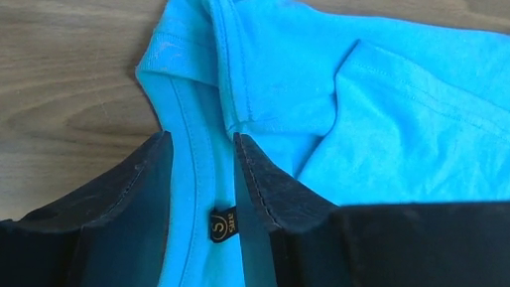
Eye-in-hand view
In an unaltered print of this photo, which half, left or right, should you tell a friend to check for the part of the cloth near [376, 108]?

Right

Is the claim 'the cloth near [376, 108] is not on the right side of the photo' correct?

No

